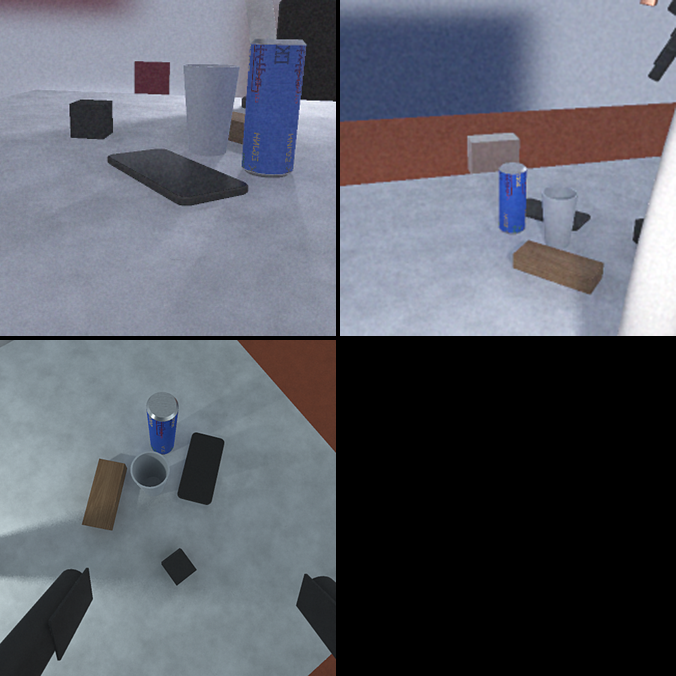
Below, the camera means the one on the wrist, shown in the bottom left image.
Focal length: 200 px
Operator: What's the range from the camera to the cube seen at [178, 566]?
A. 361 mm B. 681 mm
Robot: A
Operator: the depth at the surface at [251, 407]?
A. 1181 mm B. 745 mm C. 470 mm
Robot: C
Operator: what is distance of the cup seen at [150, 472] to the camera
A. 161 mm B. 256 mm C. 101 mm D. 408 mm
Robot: D
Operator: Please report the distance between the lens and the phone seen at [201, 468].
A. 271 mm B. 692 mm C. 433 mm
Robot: C
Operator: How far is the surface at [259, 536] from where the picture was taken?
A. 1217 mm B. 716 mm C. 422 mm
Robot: C
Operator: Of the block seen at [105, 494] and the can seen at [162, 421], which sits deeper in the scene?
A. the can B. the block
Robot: B
